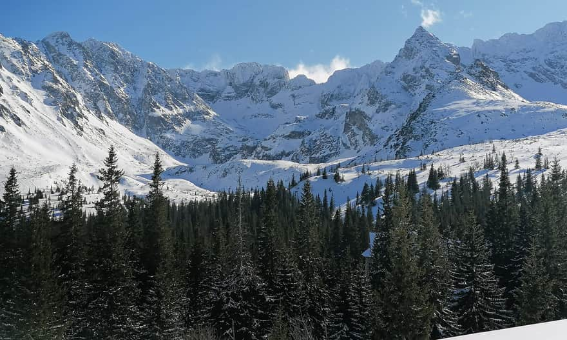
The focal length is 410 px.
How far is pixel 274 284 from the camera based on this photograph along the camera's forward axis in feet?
149

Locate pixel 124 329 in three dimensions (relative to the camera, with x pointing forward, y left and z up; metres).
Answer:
(35.28, 13.87, -13.84)

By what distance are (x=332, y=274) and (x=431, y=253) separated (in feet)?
61.5

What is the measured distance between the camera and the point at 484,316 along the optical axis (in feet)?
124

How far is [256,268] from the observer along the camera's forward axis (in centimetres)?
4534

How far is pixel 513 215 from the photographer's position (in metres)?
53.6

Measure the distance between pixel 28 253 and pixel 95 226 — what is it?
8601mm

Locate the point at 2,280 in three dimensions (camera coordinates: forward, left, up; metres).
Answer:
(31.47, 21.77, -8.55)

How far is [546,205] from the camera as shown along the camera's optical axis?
143 feet

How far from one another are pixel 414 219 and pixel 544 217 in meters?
27.6

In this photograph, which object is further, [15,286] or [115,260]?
[115,260]

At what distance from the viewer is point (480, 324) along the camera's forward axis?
37.4 m

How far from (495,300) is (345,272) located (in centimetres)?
1649

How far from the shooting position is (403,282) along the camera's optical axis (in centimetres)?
3012

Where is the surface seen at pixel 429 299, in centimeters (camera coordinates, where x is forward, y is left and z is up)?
(3588, -1291, -1140)

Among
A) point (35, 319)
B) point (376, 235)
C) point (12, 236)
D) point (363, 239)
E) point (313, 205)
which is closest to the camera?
point (35, 319)

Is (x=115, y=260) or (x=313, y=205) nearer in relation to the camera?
(x=115, y=260)

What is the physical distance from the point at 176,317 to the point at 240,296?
7.23m

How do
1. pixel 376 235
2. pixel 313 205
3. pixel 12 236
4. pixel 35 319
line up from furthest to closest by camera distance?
1. pixel 313 205
2. pixel 376 235
3. pixel 12 236
4. pixel 35 319

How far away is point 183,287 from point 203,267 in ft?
17.6

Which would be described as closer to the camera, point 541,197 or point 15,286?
point 15,286

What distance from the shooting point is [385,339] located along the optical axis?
102 feet

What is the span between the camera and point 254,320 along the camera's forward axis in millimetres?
42094
